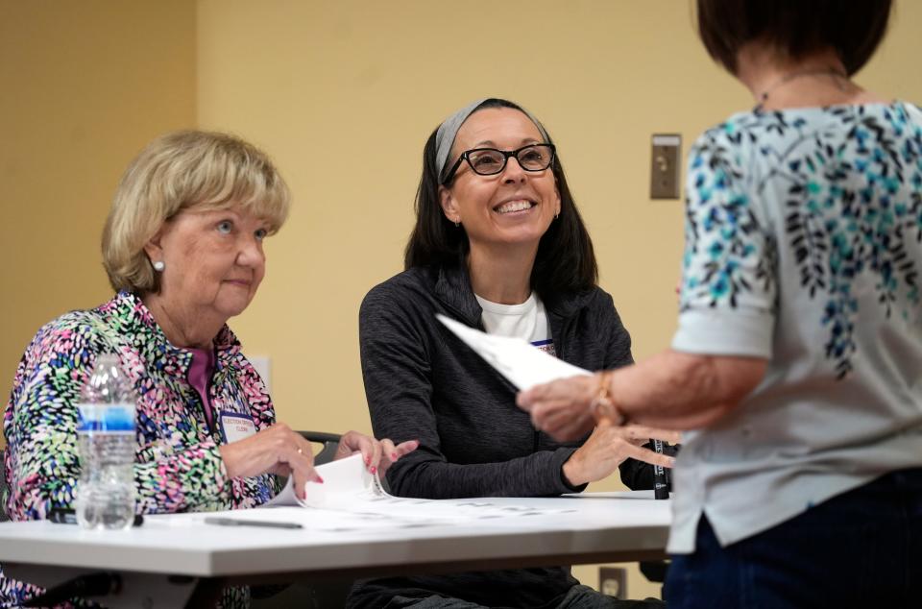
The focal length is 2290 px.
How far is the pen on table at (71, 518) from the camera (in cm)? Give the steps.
Endpoints: (47, 515), (143, 521)
Actual size: about 11.5 cm
Size in the image = sqrt((143 - 47)^2 + (521 - 515)^2) = 96 px
Distance from the camera = focal length * actual size / size in the image = 2290 * 11.5 / 96 = 274.3 cm
